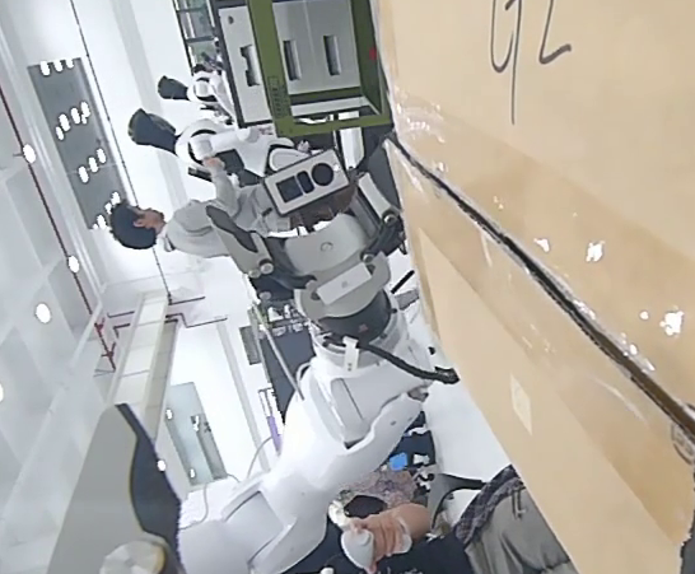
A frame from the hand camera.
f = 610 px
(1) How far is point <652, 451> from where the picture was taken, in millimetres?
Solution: Roughly 137 millimetres.
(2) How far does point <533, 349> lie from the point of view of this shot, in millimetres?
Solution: Roughly 201 millimetres.
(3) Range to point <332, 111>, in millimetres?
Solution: Estimated at 2116 millimetres.
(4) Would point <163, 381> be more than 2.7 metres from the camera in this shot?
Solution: Yes
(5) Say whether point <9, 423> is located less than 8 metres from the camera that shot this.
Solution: Yes
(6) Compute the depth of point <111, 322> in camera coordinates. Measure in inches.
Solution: Looks like 275.8 inches.
